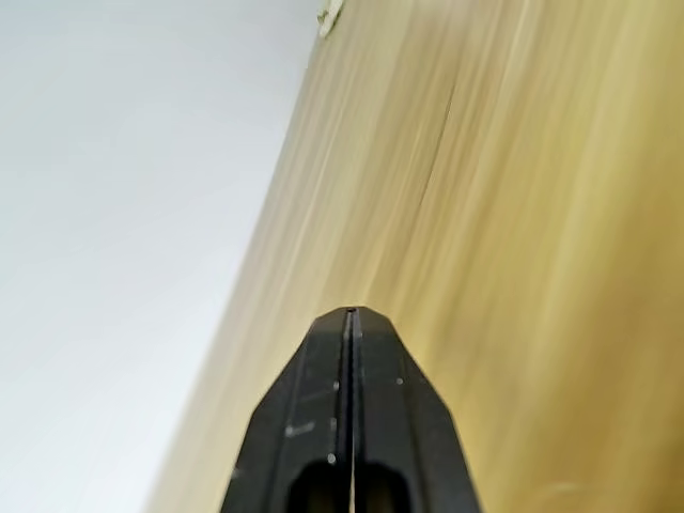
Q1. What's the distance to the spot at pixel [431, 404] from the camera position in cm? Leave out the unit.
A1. 6.0

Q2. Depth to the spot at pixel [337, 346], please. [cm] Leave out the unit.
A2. 7.3

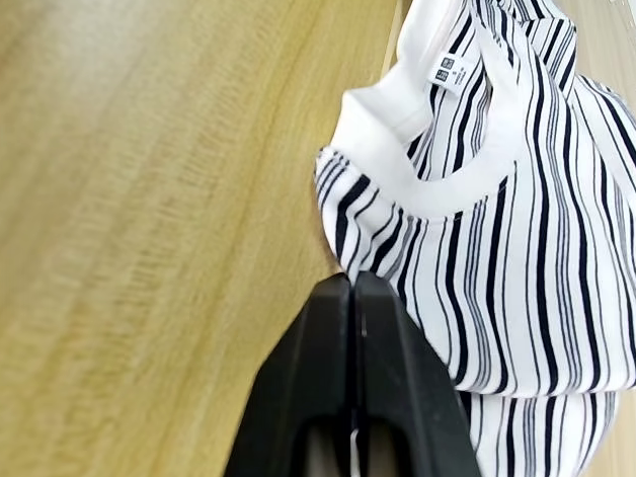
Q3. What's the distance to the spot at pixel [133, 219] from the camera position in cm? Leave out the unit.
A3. 7.9

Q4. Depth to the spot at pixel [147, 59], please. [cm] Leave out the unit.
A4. 8.7

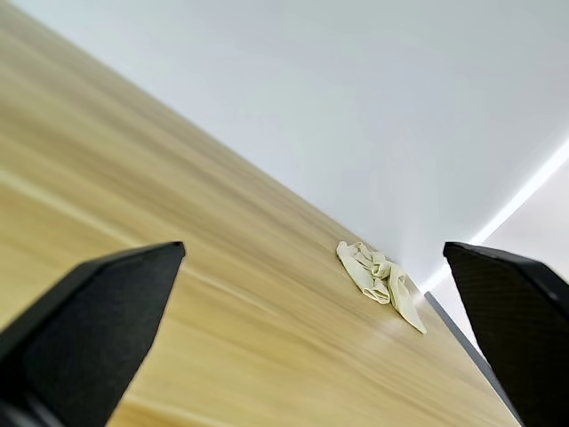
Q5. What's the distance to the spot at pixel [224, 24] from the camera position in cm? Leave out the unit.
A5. 51.8

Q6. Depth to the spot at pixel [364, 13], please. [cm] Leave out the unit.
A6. 53.1

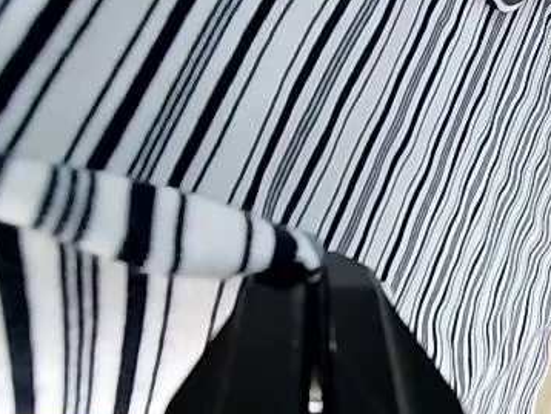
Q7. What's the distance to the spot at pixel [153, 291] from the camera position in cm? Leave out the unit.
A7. 10.7

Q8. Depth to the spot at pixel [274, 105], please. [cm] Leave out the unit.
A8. 15.0

